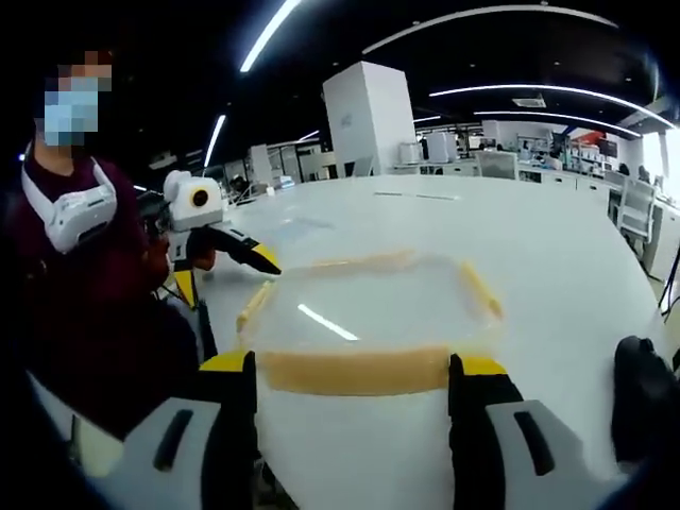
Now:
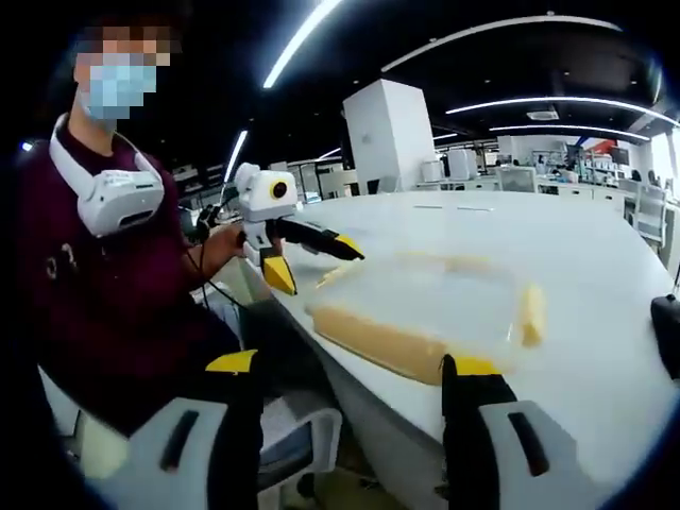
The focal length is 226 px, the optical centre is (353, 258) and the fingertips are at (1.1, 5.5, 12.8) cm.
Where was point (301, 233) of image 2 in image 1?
[224, 242]
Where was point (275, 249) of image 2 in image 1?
[192, 259]
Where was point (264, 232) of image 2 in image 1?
[185, 242]
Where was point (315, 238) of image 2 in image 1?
[236, 248]
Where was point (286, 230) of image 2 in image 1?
[208, 239]
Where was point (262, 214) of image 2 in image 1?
[186, 223]
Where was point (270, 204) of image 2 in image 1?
[193, 213]
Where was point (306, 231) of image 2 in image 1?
[229, 239]
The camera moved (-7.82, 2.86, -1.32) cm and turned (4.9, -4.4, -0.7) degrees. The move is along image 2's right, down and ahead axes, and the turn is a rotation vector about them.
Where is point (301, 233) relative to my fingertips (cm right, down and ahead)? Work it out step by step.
In image 1: (224, 242)
Lens distortion: too large to triangulate
Depth by eye ≈ 31.5 cm
Right of the camera ≈ -7.4 cm
Down from the camera ≈ -3.6 cm
From the fingertips = (right, down, depth) - fingertips = (-7.4, -3.6, 31.5) - (1.1, 5.5, 12.8) = (-8.5, -9.1, 18.7) cm
Between the fingers? no
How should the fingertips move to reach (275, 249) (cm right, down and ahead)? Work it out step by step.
In image 1: (192, 259)
Lens distortion: too large to triangulate
Depth by eye ≈ 25.9 cm
Right of the camera ≈ -9.3 cm
Down from the camera ≈ -1.1 cm
From the fingertips = (right, down, depth) - fingertips = (-9.3, -1.1, 25.9) - (1.1, 5.5, 12.8) = (-10.4, -6.6, 13.1) cm
Between the fingers? no
